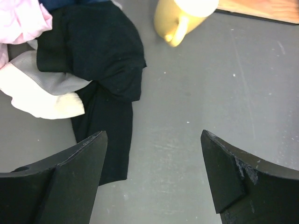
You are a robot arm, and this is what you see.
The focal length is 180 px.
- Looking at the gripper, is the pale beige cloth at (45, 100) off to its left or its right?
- left
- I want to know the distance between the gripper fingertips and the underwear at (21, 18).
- 8.6 in
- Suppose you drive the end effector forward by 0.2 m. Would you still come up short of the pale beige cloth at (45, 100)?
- no
